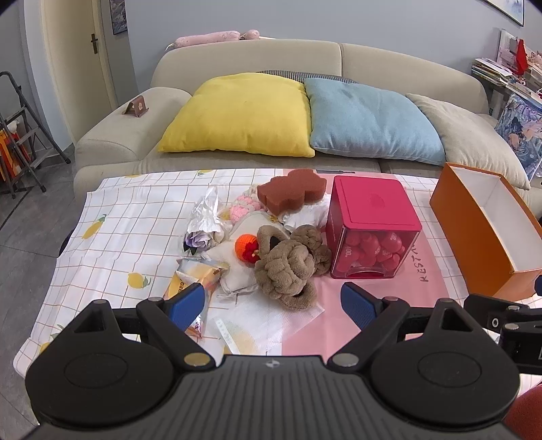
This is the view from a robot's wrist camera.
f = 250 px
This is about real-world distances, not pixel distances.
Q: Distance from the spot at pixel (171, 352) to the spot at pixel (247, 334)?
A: 29.3 centimeters
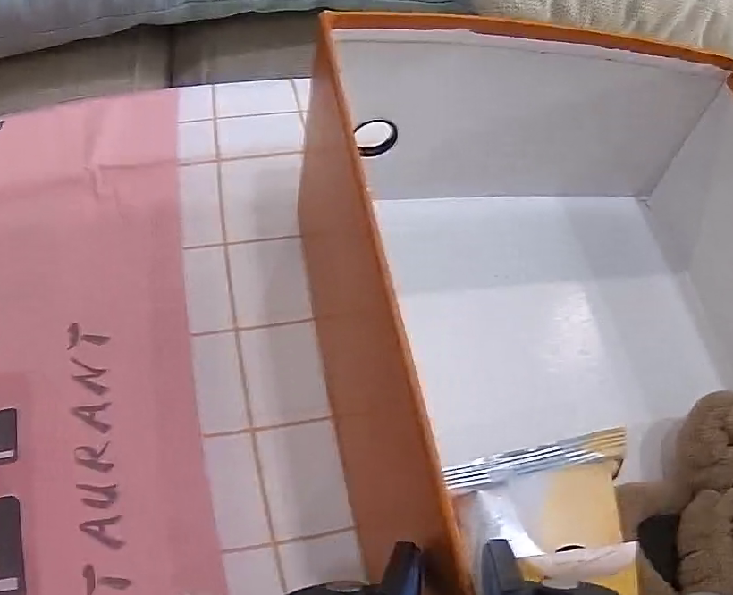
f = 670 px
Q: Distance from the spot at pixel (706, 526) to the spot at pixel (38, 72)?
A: 46.4 centimeters
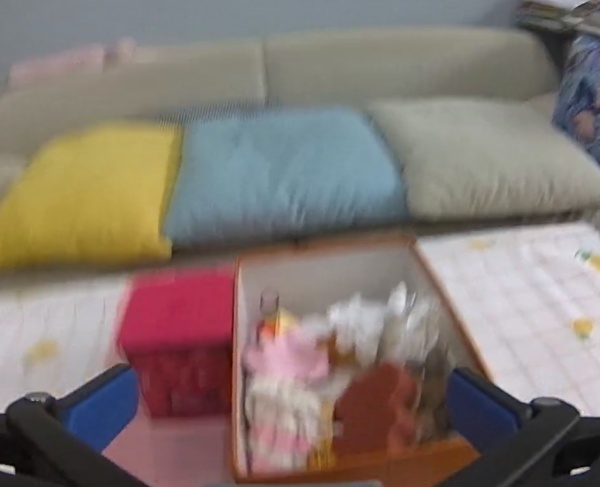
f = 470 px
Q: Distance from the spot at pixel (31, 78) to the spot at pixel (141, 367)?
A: 138.3 centimeters
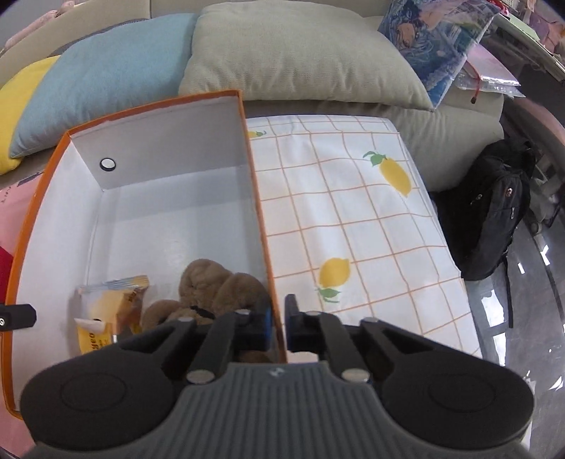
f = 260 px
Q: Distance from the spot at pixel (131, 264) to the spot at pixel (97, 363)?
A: 24.0 centimeters
